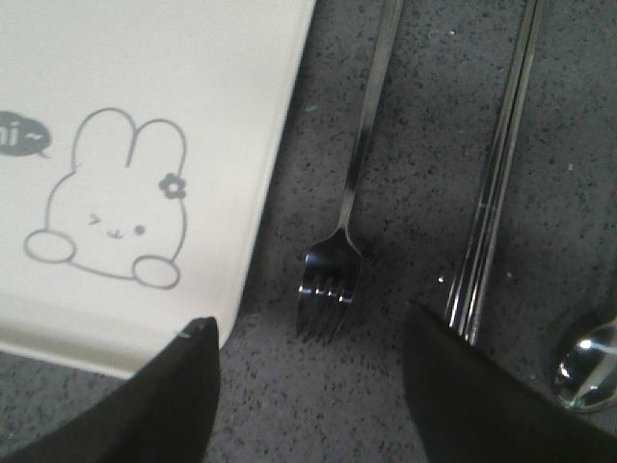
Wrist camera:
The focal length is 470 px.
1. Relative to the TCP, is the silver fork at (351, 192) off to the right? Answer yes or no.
yes
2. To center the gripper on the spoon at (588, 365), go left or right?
right
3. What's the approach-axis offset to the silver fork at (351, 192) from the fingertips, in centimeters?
10.8cm
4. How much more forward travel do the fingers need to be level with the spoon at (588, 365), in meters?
0.086m
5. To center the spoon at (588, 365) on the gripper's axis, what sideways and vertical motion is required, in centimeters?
right 12.6cm, down 6.9cm
